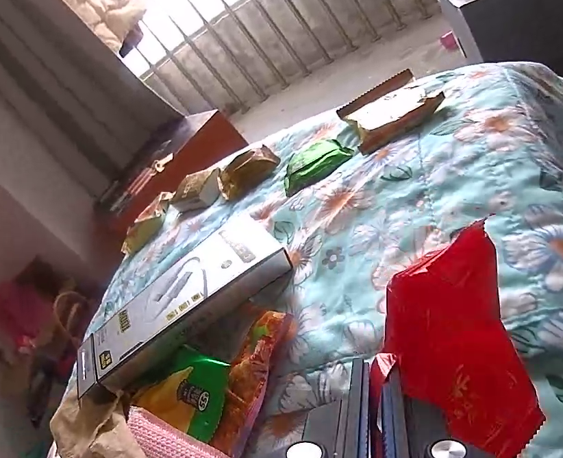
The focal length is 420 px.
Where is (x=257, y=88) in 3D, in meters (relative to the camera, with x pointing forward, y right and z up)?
(2.445, -0.170, 0.837)

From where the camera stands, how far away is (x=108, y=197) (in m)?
1.405

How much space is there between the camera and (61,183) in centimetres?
142.2

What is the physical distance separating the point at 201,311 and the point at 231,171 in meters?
0.233

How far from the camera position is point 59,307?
1264 mm

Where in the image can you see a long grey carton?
(184, 303)

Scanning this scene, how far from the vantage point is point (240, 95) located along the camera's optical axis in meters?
2.492

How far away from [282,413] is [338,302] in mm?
85

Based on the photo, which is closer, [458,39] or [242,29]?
[458,39]

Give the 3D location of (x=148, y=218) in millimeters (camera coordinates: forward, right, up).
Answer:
(607, -199, 18)

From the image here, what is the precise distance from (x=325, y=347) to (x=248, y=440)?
8.6 centimetres

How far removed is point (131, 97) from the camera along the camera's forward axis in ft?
4.661

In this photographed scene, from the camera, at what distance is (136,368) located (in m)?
0.303

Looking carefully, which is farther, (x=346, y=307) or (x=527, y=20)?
(x=527, y=20)

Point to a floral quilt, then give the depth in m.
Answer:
[444, 173], 0.295 m

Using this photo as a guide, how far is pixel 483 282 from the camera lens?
111 mm

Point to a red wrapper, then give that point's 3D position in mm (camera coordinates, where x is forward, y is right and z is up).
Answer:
(451, 330), at (108, 47, -28)

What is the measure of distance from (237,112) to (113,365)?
7.949 ft

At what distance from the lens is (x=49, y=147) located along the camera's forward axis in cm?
139.8

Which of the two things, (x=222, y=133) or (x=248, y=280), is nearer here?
(x=248, y=280)
